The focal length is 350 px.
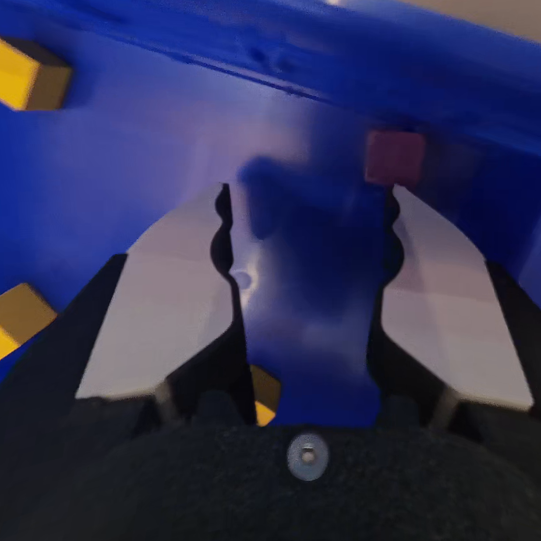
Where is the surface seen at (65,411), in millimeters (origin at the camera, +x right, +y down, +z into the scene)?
(-33, 22, 67)

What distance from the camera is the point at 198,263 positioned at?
0.091 metres

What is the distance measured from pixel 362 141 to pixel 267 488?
0.125 meters

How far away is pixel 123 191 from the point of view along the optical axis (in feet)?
0.556

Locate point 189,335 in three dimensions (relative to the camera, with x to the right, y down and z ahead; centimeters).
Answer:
(-1.5, 1.2, 7.5)

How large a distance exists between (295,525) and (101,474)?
2.6 cm

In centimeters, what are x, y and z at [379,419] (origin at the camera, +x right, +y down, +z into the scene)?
(1.9, 2.4, 6.2)

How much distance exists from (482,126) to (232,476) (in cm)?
9.2

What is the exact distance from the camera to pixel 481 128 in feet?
0.274

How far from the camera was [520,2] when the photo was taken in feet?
0.349

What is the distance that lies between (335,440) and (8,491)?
4.5 centimetres

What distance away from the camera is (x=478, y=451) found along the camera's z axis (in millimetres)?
52

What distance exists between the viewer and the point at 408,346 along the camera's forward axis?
0.229ft

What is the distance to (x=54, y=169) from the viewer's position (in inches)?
6.72

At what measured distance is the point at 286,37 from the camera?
0.192 ft

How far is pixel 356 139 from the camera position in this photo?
5.43 inches
